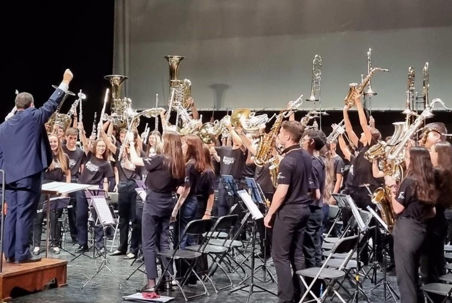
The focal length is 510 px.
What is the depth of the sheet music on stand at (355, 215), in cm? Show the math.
Edge pixels: (349, 195), (365, 230)
Real size ≈ 40.1 cm
Apparent size = sqrt((365 - 349)^2 + (230 - 195)^2) = 38 px
Distance = focal length * real size / apparent size = 510 * 40.1 / 38 = 538.2 cm
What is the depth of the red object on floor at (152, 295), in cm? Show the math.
Edge pixels: (142, 295), (159, 295)
Real size ≈ 18.5 cm
Apparent size = 159 - 142 = 17 px
Distance = focal length * real size / apparent size = 510 * 18.5 / 17 = 555.0 cm
